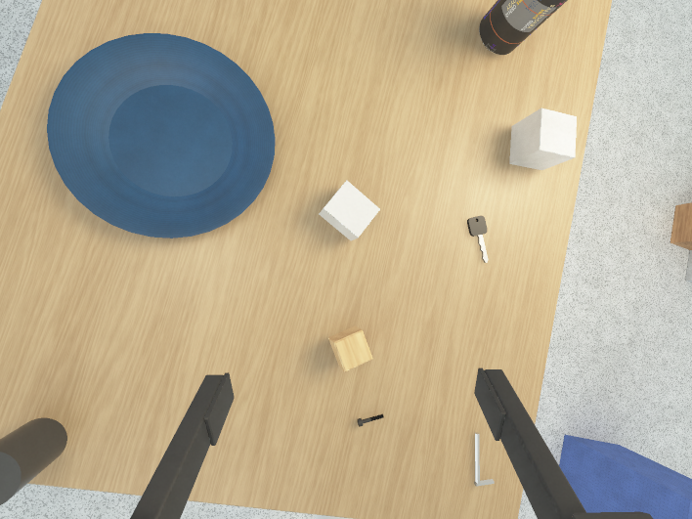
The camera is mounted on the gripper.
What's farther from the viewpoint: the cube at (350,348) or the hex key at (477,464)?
the hex key
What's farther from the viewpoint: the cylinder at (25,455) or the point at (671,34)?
the point at (671,34)
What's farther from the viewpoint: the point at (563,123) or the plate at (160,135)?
the point at (563,123)
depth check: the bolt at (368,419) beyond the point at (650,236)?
nope
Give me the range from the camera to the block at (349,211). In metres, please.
0.332 metres
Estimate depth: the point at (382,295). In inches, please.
14.4 inches
